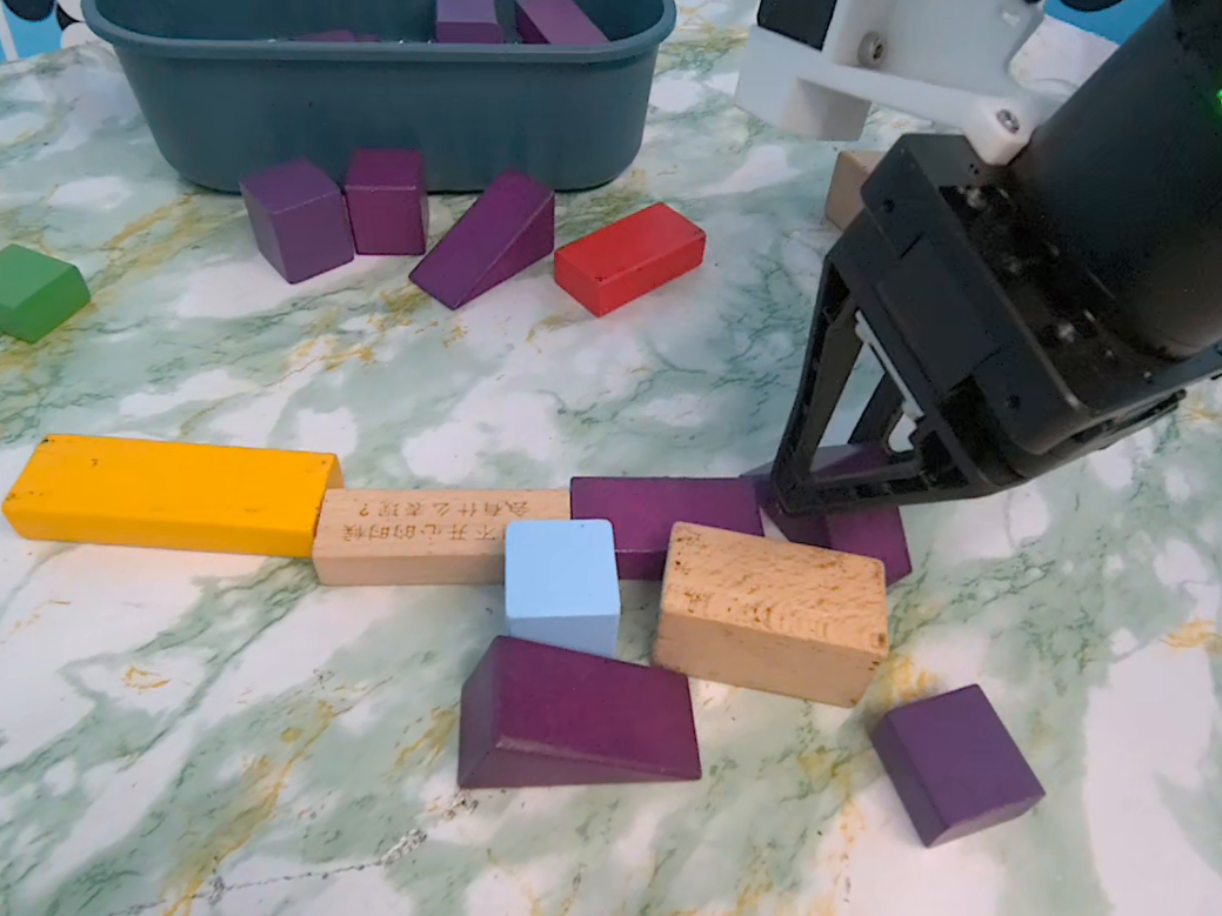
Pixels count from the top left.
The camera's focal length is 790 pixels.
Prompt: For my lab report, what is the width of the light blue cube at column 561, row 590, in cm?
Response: Something like 3.0 cm.

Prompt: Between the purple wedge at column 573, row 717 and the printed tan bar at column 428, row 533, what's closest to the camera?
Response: Pretty sure it's the purple wedge.

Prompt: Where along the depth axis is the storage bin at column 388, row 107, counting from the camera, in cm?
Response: Estimated at 32.5 cm.

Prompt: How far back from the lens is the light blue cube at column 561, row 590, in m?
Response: Its depth is about 0.208 m.

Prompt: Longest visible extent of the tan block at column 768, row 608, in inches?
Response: Roughly 2.3 in at its longest.

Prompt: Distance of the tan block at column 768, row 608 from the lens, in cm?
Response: I'd estimate 21.0 cm.

